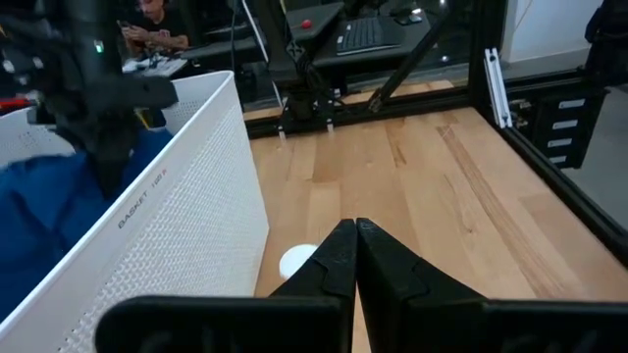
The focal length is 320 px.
How far back from the spot at pixel x=373, y=256 is the spot at pixel x=234, y=114 along the optical axis? 10.2 inches
The spot at pixel x=358, y=30 from the spot at pixel x=235, y=326, distance? 47.0 inches
Would you say the spot at pixel x=438, y=97 lies more than 50 inches from where the camera is? Reply YES or NO. NO
Which is closer: the spot at pixel x=26, y=142, the spot at pixel x=358, y=30? The spot at pixel x=26, y=142
